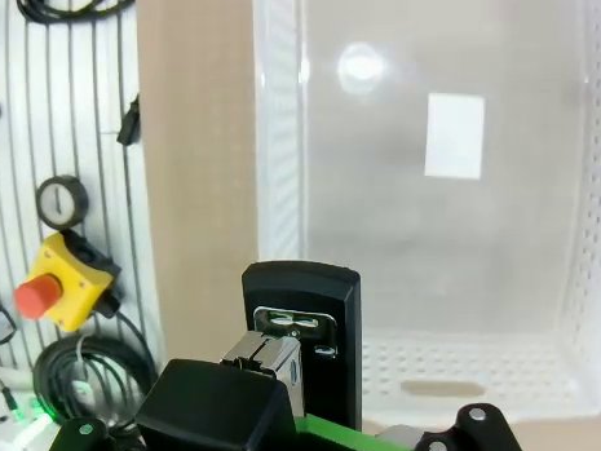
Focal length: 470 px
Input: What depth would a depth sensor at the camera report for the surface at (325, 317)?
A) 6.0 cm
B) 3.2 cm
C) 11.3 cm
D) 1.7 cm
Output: C
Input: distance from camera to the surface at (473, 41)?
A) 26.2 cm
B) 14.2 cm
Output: A
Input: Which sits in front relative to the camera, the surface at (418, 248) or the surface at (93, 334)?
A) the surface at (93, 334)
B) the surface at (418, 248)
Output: B
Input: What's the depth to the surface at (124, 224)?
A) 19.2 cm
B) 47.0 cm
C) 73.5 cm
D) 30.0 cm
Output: B
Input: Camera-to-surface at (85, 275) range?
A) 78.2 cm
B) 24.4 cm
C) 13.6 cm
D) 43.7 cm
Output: D
